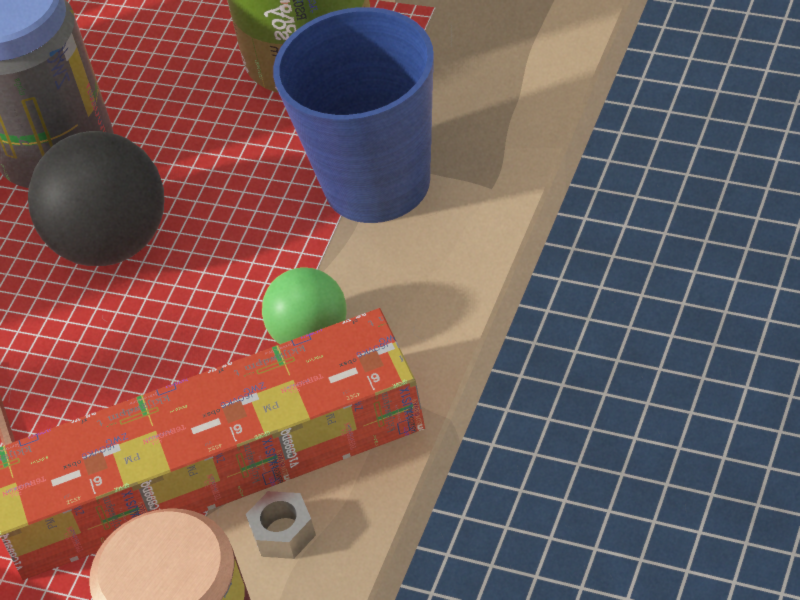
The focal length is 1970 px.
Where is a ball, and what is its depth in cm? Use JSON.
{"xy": [96, 198], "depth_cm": 94.2}
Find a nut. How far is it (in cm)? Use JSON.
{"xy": [275, 511], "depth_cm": 87.3}
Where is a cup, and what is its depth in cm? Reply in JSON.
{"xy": [356, 79], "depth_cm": 98.9}
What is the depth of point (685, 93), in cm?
206.5
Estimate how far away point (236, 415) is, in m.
0.87
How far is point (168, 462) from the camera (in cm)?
85.9
